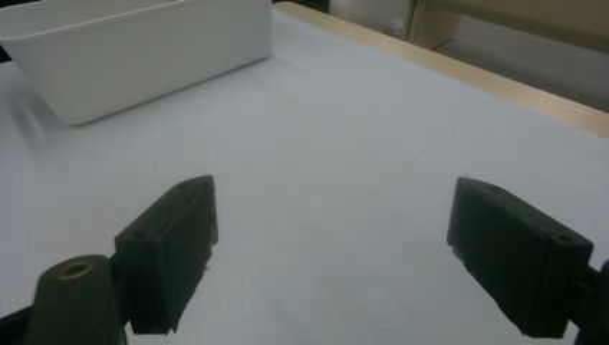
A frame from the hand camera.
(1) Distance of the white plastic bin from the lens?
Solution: Maybe 291 mm.
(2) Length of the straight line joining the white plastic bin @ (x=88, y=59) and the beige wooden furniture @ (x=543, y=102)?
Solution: It's about 508 mm.
